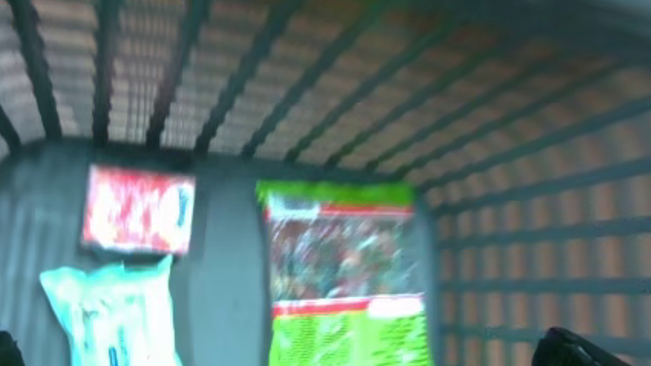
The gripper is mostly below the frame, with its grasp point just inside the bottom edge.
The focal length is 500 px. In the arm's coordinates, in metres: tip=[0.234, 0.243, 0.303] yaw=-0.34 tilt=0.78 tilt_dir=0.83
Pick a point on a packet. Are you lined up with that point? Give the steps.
Packet: pixel (112, 302)
Going straight down, the gripper lands at: (134, 322)
Gap right in the image ≈ -0.015 m
Gap up in the image ≈ 0.014 m
Image right, in the arm's axes = (cos(yaw), sin(yaw)) = (cos(-0.34), sin(-0.34)) = (0.943, -0.333)
Image up, in the arm's axes = (-sin(yaw), cos(yaw)) = (0.333, 0.943)
Move = gap right × image right + gap up × image up = -0.015 × (0.943, -0.333) + 0.014 × (0.333, 0.943) = (-0.009, 0.018) m
New position = tip + move = (0.234, 0.243) + (-0.009, 0.018) = (0.225, 0.261) m
Distance to move = √((-0.009)² + 0.018²) = 0.02012 m
Lined up (within 0.02 m)? 0.02012 ≥ 0.02, so no
